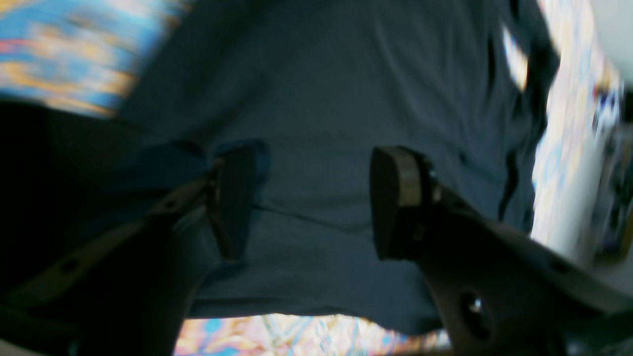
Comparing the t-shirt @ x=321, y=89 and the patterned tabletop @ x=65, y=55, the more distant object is the t-shirt.
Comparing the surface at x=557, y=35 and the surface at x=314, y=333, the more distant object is the surface at x=557, y=35.
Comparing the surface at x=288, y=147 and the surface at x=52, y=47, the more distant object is the surface at x=288, y=147.
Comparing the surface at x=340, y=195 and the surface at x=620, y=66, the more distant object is the surface at x=620, y=66.
